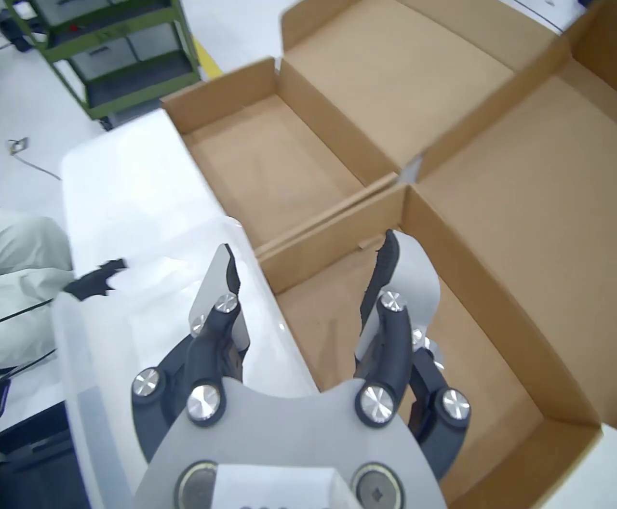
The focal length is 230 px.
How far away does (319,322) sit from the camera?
28.1 centimetres

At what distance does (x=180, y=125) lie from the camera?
1.275ft

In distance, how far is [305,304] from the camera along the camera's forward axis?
290 millimetres

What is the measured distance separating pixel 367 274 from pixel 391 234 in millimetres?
200

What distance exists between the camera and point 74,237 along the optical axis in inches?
13.40

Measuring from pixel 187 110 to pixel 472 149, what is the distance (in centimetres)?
41.9

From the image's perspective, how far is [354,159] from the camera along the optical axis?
1.126ft

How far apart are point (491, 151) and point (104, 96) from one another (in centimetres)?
173.6

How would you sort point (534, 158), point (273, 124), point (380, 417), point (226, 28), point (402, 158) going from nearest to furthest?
point (380, 417)
point (534, 158)
point (402, 158)
point (273, 124)
point (226, 28)

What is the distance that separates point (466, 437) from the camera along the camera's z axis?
0.226 meters

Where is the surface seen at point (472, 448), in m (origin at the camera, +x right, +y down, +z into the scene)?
(0.183, 0.219, 0.221)

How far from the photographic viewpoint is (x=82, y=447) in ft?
0.522

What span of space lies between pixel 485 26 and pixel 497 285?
0.346 meters

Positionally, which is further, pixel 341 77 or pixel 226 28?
pixel 226 28

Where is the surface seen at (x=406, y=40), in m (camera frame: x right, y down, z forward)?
(0.156, -0.304, 0.323)

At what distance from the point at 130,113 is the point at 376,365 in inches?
70.27

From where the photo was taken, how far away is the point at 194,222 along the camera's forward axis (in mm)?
342

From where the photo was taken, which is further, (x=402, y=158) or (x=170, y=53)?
(x=170, y=53)

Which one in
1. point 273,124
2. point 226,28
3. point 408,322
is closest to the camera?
point 408,322

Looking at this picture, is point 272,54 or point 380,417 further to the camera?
point 272,54

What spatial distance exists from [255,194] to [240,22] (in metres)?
2.129

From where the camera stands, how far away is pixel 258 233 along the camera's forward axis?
0.329 m

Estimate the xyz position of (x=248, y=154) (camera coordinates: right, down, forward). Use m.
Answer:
(-0.091, -0.150, 0.384)
